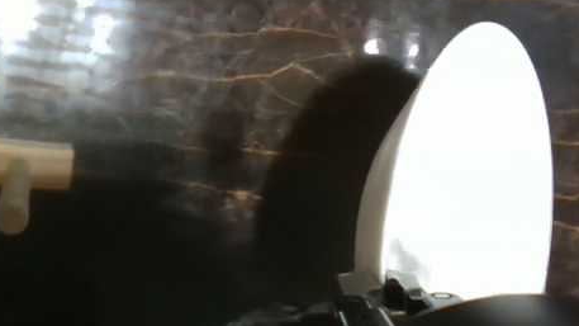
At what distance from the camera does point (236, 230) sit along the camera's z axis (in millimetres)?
309

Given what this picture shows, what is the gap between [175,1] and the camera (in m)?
0.28

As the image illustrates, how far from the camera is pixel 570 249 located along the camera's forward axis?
414mm

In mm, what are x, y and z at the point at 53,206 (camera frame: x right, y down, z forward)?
(-111, 20, 269)

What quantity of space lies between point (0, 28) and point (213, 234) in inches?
5.54

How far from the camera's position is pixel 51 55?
0.26 metres

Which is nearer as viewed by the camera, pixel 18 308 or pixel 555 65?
pixel 18 308

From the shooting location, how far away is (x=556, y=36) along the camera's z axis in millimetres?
384

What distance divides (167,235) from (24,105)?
93mm

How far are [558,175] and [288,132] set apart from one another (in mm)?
205

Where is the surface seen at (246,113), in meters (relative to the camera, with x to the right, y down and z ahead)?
(-0.023, -0.026, 0.302)

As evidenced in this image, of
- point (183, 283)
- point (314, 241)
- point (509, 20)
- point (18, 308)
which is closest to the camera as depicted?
point (18, 308)

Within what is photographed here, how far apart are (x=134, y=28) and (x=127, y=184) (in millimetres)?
76

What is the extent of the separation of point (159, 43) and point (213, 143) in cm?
5.7

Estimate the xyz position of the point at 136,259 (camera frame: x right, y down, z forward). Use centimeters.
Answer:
(-7.8, 4.9, 28.9)

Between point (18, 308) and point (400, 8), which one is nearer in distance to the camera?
point (18, 308)

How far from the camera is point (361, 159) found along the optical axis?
1.099 ft

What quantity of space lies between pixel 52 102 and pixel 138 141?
43mm

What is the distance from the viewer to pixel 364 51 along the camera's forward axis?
0.33 m

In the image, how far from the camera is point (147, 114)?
0.28m

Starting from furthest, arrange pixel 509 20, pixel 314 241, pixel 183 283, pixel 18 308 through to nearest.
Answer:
pixel 509 20, pixel 314 241, pixel 183 283, pixel 18 308

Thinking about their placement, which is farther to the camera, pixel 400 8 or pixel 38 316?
pixel 400 8

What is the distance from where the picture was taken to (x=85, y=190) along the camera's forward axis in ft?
0.90
